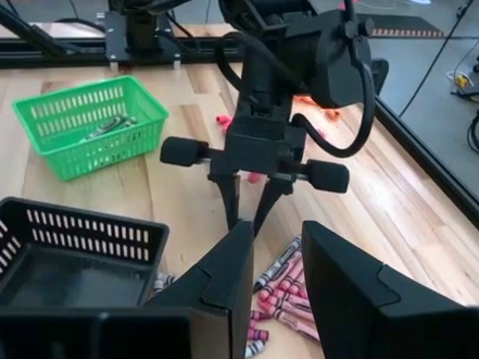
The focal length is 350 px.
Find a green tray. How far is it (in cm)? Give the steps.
Location: (60, 115)
Opposite edges: (32, 143), (158, 101)
Apparent span = sqrt((158 - 32)**2 + (143 - 101)**2) = 133 px
True span ~ 16.8 cm
Distance = focal length * true span / apparent span = 350 * 16.8 / 133 = 44.2 cm
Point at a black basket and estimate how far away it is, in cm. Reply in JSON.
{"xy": [48, 256], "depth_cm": 33.8}
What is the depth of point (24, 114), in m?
0.43
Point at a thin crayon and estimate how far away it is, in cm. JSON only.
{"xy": [263, 280], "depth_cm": 34.7}
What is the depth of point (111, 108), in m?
0.50
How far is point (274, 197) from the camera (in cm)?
35.2
